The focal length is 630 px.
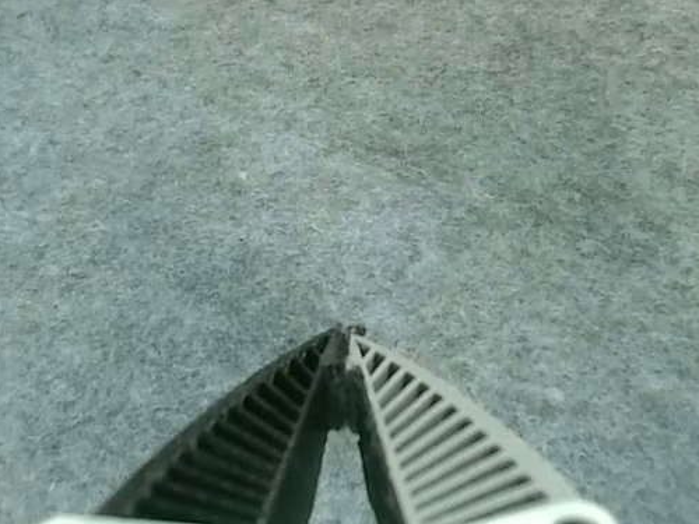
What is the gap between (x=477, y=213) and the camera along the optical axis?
0.747 ft

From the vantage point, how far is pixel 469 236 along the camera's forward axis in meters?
0.224

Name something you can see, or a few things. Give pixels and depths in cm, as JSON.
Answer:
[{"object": "grey desk", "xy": [209, 119], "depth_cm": 26.5}]

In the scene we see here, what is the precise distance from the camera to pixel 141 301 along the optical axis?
0.227 meters

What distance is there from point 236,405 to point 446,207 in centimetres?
14.4

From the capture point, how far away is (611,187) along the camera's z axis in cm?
22.6

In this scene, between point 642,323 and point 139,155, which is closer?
point 642,323

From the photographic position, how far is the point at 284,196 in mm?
242

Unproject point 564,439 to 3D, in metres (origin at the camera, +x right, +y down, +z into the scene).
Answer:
(0.064, 0.053, 0.187)

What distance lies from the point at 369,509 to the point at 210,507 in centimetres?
11.0

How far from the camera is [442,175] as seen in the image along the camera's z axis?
0.780 ft

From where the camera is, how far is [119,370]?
0.216m

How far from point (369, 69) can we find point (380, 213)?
2.91 inches

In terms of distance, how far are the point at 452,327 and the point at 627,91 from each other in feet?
0.407

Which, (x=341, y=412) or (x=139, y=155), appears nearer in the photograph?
(x=341, y=412)

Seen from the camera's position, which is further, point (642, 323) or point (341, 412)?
point (642, 323)

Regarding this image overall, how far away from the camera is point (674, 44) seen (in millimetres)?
256

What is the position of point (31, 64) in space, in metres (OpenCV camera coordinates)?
(-0.144, -0.090, 0.291)
